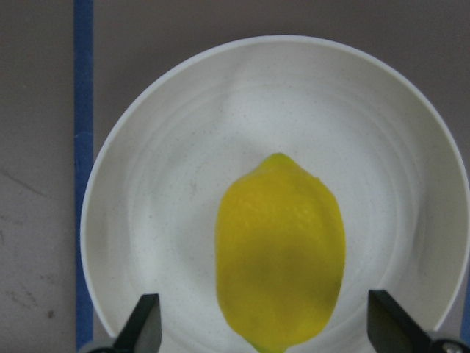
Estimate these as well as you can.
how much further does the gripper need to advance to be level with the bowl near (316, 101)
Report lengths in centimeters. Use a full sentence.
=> Counting only the direction the gripper points, the bowl near (316, 101) is ahead of the jaw tips by 3.4 centimeters.
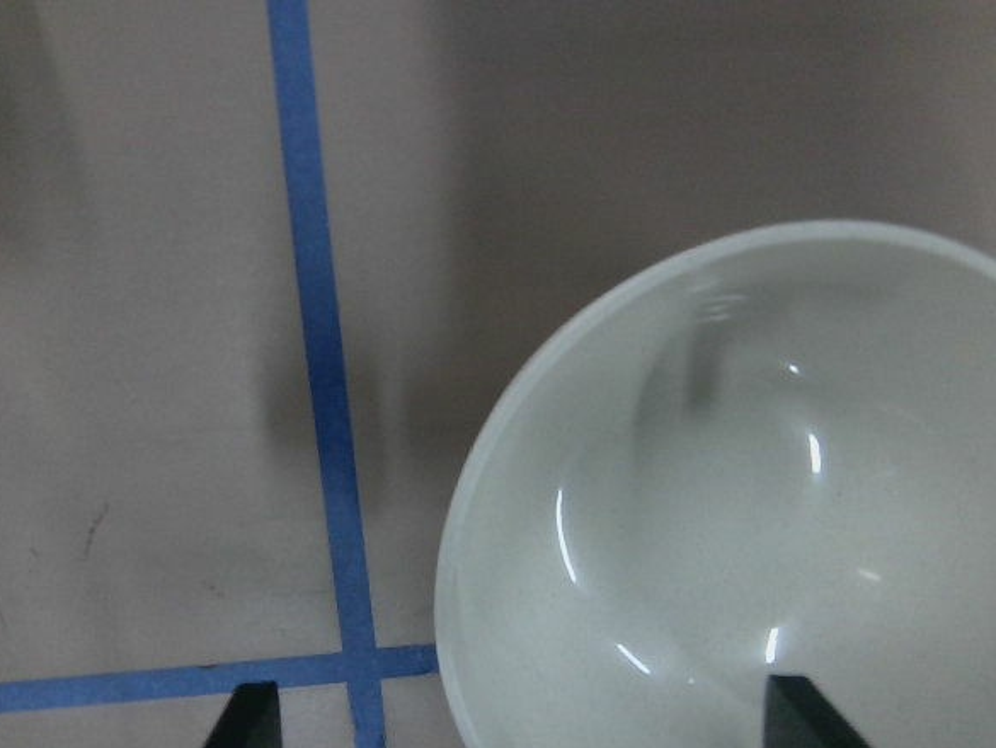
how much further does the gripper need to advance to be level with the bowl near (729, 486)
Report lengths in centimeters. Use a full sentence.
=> Counting only the direction the gripper points, the bowl near (729, 486) is ahead of the jaw tips by 6.9 centimeters.
